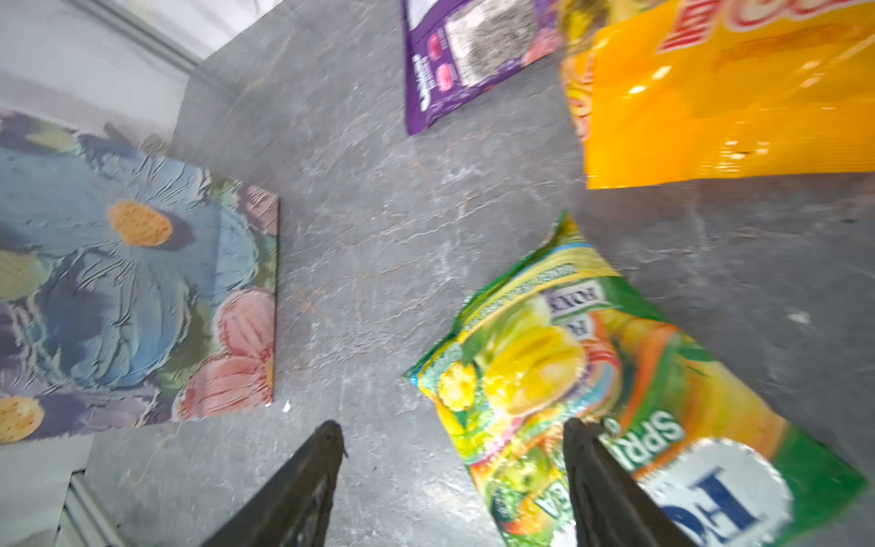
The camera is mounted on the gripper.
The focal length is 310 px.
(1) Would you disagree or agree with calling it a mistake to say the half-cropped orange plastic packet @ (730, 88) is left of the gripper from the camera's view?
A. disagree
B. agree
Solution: B
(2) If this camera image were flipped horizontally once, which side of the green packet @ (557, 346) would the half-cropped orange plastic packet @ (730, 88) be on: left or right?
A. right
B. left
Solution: B
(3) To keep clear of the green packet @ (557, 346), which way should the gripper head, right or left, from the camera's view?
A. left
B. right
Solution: A
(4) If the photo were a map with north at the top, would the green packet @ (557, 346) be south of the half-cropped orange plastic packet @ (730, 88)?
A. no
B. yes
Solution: B
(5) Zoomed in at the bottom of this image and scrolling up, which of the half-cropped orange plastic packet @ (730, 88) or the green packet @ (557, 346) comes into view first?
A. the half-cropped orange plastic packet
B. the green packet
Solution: B
